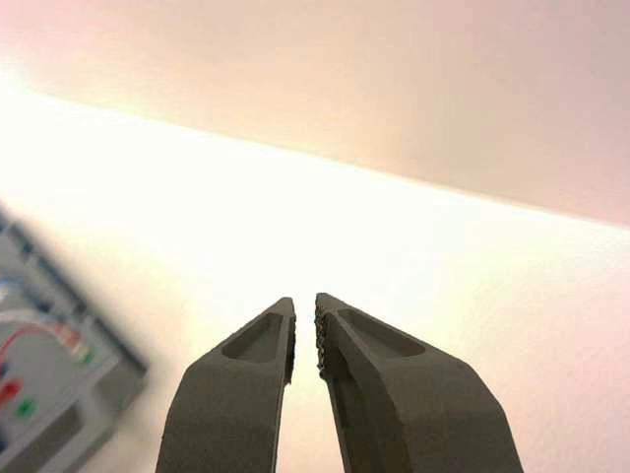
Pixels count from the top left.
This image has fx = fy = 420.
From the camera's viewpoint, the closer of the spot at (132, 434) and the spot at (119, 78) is the spot at (132, 434).
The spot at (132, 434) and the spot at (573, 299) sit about 48.7 centimetres from each other.
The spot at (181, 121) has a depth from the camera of 61.4 centimetres.
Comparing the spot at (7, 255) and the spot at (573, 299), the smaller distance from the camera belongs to the spot at (7, 255).
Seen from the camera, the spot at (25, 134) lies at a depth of 61.5 centimetres.
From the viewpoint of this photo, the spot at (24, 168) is 57.3 centimetres away.
